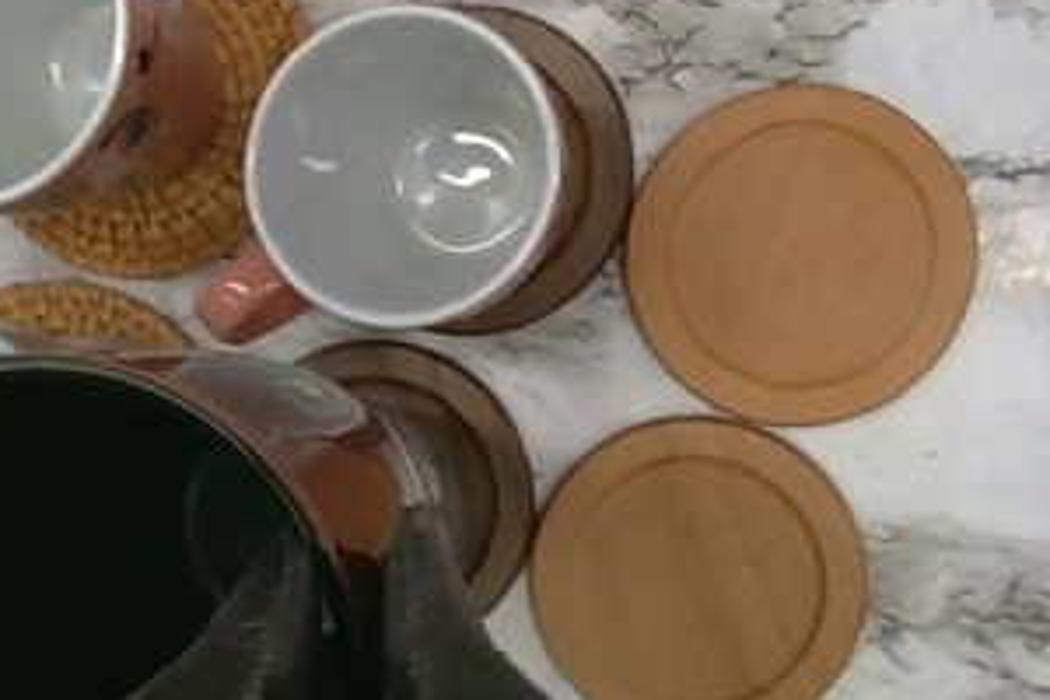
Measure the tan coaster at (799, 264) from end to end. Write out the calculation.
Actual size: about 8.9 cm
Edge pixels: (628, 253), (974, 253)
Apparent size = 974 - 628 = 346 px
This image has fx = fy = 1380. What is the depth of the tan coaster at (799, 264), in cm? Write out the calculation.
Depth = focal length * actual size / apparent size = 1380 * 8.9 / 346 = 35.5 cm
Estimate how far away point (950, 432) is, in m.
0.364
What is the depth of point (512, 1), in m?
0.379
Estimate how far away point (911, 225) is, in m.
0.356
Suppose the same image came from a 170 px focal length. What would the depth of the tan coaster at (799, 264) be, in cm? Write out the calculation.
Depth = focal length * actual size / apparent size = 170 * 8.9 / 346 = 4.4 cm
